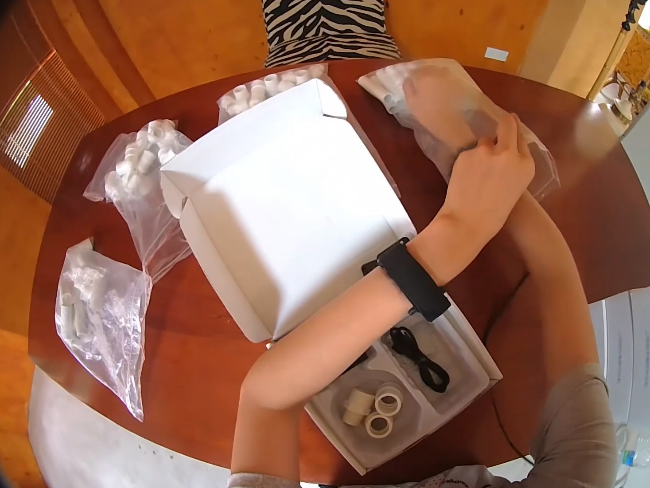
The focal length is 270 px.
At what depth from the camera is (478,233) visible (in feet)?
0.60

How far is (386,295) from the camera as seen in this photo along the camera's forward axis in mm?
190

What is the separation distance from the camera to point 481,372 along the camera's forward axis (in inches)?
8.70

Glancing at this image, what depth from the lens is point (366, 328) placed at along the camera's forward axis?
7.62 inches

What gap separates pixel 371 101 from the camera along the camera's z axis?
17.27 inches

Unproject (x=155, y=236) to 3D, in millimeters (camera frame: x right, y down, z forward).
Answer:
(-237, -11, 327)

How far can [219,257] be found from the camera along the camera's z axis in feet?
0.83

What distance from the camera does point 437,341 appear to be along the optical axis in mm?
282

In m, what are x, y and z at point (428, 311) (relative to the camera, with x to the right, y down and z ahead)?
(0.073, 0.048, 0.180)

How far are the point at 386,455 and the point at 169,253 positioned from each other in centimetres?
39.2

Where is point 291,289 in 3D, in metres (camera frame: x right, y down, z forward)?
(-0.034, 0.045, 0.268)

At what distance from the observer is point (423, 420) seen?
21.8 cm

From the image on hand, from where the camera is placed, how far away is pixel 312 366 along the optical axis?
0.19 meters
